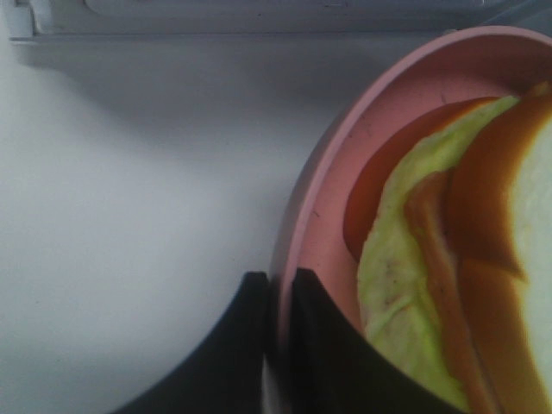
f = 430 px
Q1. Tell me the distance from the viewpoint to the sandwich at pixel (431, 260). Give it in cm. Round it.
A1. 13

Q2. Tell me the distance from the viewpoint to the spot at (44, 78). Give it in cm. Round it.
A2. 23

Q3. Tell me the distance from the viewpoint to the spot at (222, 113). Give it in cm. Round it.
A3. 28

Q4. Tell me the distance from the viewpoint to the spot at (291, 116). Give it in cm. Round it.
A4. 30

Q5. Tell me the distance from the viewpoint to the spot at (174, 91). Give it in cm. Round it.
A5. 26

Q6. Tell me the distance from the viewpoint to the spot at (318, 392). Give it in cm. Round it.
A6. 7

